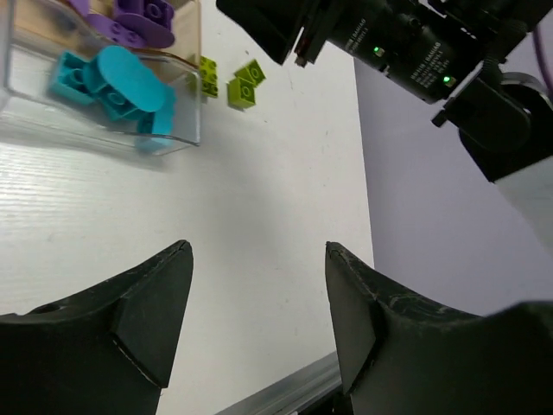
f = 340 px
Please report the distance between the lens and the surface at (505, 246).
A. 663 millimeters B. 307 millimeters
A
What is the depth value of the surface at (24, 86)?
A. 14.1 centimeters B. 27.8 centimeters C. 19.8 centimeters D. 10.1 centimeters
B
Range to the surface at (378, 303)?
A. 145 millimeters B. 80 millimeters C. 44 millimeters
B
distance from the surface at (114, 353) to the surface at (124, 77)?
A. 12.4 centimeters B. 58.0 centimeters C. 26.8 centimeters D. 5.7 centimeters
C
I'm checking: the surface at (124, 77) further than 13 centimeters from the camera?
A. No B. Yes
B
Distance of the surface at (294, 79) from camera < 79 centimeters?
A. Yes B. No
A
